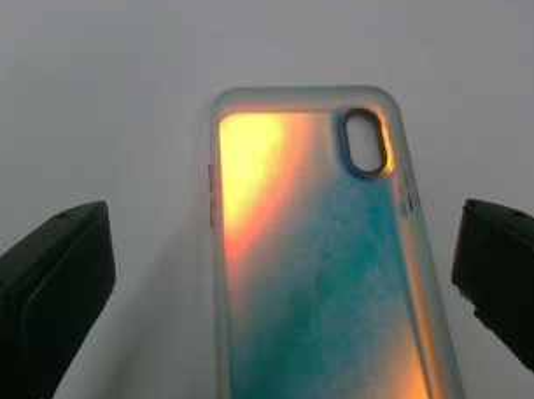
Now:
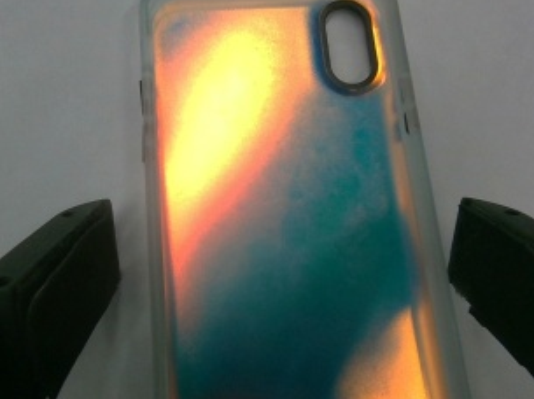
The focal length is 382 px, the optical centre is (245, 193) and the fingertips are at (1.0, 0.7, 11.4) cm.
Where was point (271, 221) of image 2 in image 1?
[306, 276]
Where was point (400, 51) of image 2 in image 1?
[403, 148]
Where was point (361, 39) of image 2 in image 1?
[374, 138]
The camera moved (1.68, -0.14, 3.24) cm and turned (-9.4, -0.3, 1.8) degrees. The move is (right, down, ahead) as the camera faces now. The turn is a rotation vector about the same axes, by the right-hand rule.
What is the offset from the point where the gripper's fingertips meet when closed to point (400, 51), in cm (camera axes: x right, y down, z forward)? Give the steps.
In image 1: (403, 148)
Lens distortion: small
Corrected for the turn = (403, 148) rotated by (9.4, 0.3, -1.8) degrees = (408, 77)
Disparity in y = 77 - 51 = 26 px
Pixels from centre = 77 - 193 = -116 px
Depth = (focal length * move down - pixels from centre * move ahead) / disparity = (382 * (-0.14) - (-116) * 3.24) / 26 = (-53.48 - (-375.84)) / 26 = 322.36 / 26 = 12.4 cm
Right of the camera = (x - centre x) * depth / focal length = (400 - 245) * 12.4 / 382 = 5.0 cm
Down from the camera = (y - centre y) * depth / focal length = (51 - 193) * 12.4 / 382 = -4.6 cm
Offset = (right, down, depth) - fingertips = (5.0, -4.6, 12.4) - (1.0, 0.7, 11.4) = (4.0, -5.3, 1.0) cm
Between the fingers? no
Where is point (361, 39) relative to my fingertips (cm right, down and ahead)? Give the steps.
In image 1: (374, 138)
Lens distortion: small
Corrected for the turn = (374, 138) rotated by (9.4, 0.3, -1.8) degrees = (378, 67)
Disparity in y = 67 - 39 = 28 px
Pixels from centre = 67 - 193 = -126 px
Depth = (focal length * move down - pixels from centre * move ahead) / disparity = (382 * (-0.14) - (-126) * 3.24) / 28 = (-53.48 - (-408.24)) / 28 = 354.76 / 28 = 12.7 cm
Right of the camera = (x - centre x) * depth / focal length = (361 - 245) * 12.7 / 382 = 3.9 cm
Down from the camera = (y - centre y) * depth / focal length = (39 - 193) * 12.7 / 382 = -5.1 cm
Offset = (right, down, depth) - fingertips = (3.9, -5.1, 12.7) - (1.0, 0.7, 11.4) = (2.9, -5.8, 1.3) cm
Between the fingers? no
